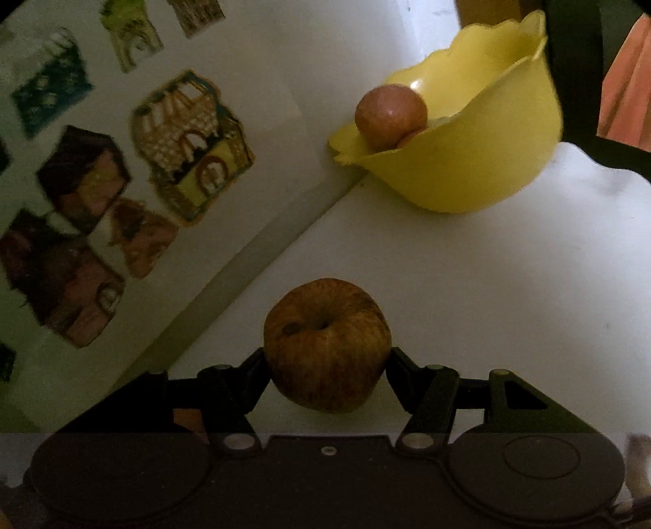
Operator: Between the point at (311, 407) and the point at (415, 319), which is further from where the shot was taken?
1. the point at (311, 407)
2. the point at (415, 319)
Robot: 2
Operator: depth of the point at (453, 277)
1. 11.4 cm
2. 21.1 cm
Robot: 2
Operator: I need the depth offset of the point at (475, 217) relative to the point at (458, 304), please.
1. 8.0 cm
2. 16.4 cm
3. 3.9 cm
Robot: 3
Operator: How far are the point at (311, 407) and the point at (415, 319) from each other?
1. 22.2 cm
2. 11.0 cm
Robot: 2
